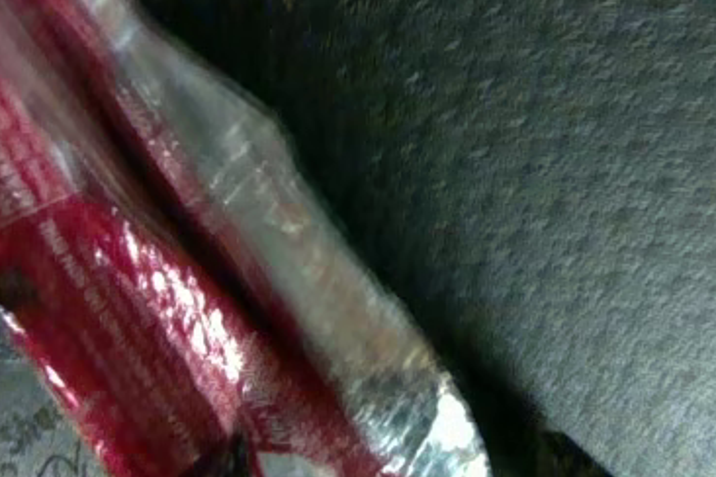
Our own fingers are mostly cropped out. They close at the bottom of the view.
Am I, at my fingertips, closer than 9 centimetres to the small red wrapper seen at (65, 282)? Write 1 for yes and 0 for no.
1
